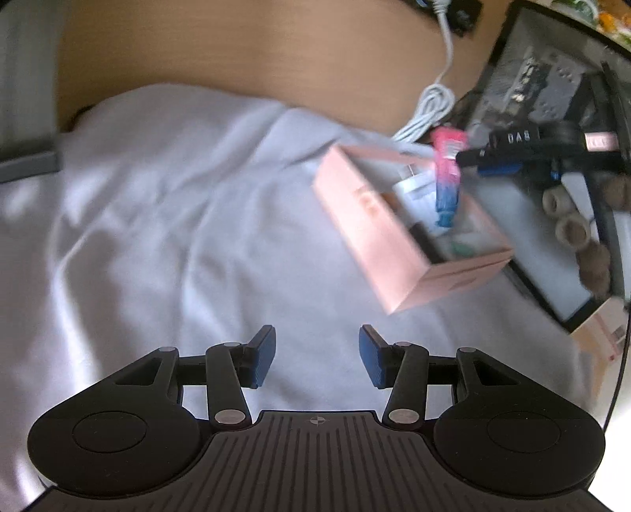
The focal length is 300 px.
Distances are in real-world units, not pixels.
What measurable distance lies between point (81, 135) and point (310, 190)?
280 mm

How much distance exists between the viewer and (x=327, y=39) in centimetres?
30.6

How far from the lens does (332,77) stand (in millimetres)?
354

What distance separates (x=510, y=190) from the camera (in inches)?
14.25

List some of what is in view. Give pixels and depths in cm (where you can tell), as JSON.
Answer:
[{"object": "white cloth", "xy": [178, 221], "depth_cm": 27.1}, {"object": "pink box", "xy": [367, 221], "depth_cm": 29.0}, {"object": "whitish pack", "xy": [414, 185]}]

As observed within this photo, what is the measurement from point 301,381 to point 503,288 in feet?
1.054

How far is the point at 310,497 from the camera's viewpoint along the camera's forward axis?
39 mm

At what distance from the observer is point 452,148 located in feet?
0.857

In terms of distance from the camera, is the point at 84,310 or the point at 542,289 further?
the point at 542,289

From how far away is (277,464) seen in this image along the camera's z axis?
0.153 ft

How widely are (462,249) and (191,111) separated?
36.5 centimetres

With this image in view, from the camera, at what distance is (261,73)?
31.3cm

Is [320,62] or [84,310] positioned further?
[320,62]

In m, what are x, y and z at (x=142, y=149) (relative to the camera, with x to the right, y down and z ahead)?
(-0.167, -0.108, 0.237)

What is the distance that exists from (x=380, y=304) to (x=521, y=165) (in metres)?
0.182

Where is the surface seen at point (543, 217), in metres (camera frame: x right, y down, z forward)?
(0.322, -0.061, 0.323)

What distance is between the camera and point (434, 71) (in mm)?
394

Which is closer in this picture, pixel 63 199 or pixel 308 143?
pixel 63 199
